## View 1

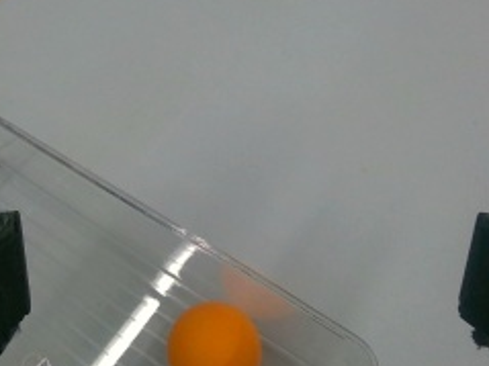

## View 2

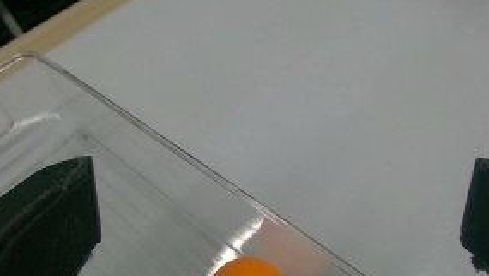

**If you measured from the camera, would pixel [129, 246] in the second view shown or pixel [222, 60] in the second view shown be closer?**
When pixel [129, 246] in the second view shown and pixel [222, 60] in the second view shown are compared by distance to the camera, the closer is pixel [129, 246] in the second view shown.

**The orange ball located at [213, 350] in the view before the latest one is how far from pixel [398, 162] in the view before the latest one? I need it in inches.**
Pixel [398, 162] in the view before the latest one and the orange ball located at [213, 350] in the view before the latest one sit about 6.1in from each other.

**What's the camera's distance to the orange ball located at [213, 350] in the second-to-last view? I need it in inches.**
The range from the camera to the orange ball located at [213, 350] in the second-to-last view is 6.9in.

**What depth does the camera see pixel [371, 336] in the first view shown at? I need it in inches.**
Along the camera's viewing axis, pixel [371, 336] in the first view shown is 8.5in out.

